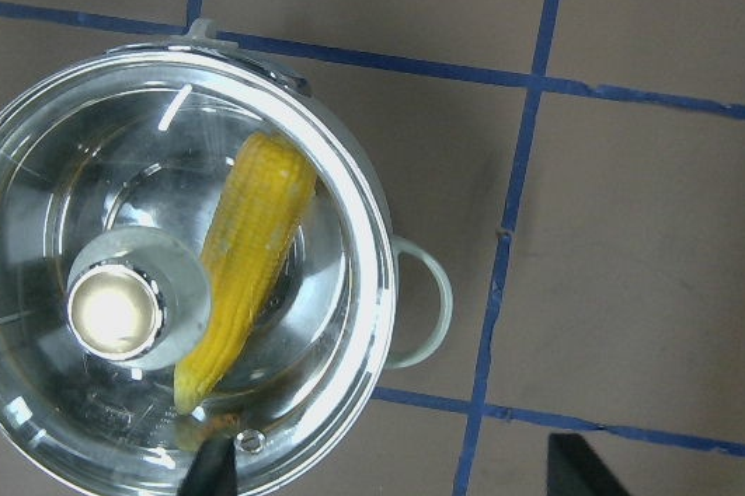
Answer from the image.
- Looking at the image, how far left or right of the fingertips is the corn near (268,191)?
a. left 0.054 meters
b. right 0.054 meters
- a.
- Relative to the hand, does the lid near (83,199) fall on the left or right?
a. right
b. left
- b.
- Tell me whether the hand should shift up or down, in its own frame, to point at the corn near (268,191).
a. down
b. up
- b.
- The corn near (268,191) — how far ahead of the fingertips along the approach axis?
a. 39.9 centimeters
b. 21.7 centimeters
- b.
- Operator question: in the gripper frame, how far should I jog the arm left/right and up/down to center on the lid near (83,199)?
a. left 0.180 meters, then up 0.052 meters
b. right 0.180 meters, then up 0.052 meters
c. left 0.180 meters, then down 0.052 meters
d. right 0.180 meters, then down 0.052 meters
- a.
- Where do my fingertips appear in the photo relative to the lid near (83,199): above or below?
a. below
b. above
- a.
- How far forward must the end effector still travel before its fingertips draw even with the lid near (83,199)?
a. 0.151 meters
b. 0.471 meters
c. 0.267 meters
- c.
